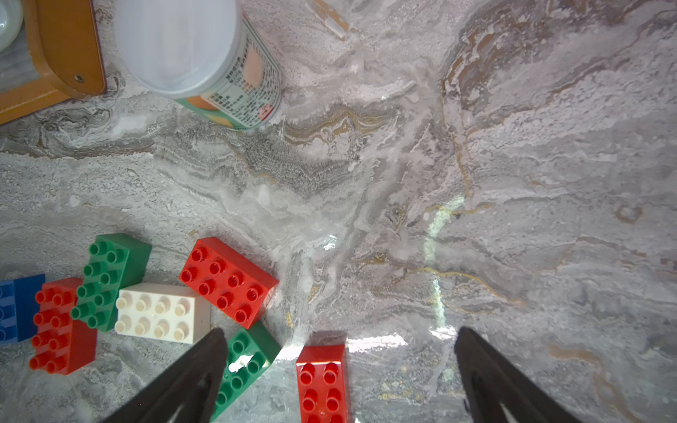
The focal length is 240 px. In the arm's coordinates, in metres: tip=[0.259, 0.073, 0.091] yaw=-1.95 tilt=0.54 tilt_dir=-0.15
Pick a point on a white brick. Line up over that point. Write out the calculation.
White brick: at (151, 306)
Spot straight below the gripper: (355, 288)
Gap right in the picture ≈ -0.149 m
Gap up in the picture ≈ -0.014 m
Picture right, in the arm's axes = (cos(yaw), sin(yaw)) = (cos(-1.95), sin(-1.95)) = (-0.370, -0.929)
Picture up, in the arm's axes = (-sin(yaw), cos(yaw)) = (0.929, -0.370)
Move = gap right × picture right + gap up × picture up = -0.149 × (-0.370, -0.929) + (-0.014) × (0.929, -0.370) = (0.042, 0.144) m
Goal = tip + move = (0.259, 0.073) + (0.042, 0.144) = (0.301, 0.217) m
Length of the move = √(0.042² + 0.144²) = 0.150 m
Lined up already (within 0.02 m)? 0.150 ≥ 0.02, so no
